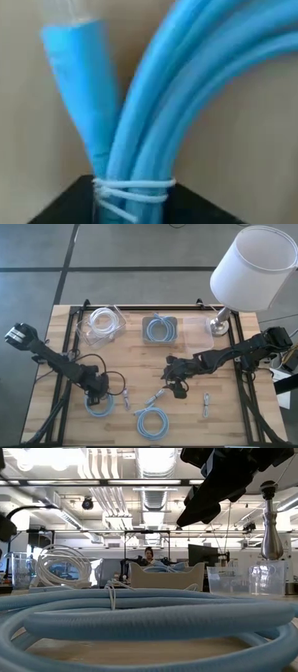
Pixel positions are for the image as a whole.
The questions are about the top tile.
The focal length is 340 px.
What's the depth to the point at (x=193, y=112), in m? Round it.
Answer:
0.10
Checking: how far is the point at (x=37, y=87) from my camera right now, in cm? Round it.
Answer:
10
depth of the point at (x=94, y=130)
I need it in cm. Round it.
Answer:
9
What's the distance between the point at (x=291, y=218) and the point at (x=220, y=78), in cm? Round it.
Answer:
7
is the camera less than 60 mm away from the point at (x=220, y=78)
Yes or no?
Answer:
no
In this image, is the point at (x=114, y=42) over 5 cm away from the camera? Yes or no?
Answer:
yes
